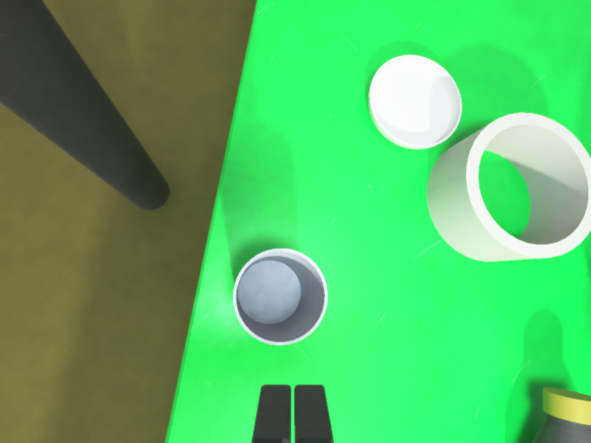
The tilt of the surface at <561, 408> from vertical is 25 deg.
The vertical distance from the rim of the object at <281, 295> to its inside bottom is 2.3 in.
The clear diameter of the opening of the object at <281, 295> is 1.7 in.
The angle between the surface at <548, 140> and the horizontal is 90 deg.
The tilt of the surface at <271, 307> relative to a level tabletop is 0 deg.
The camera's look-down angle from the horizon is 78 deg.
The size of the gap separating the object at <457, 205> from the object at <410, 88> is 0.3 in.
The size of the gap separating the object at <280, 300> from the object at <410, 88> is 4.4 in.
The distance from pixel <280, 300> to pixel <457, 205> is 5.0 in.
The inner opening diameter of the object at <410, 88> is 2.6 in.
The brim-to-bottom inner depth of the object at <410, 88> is 0.3 in.
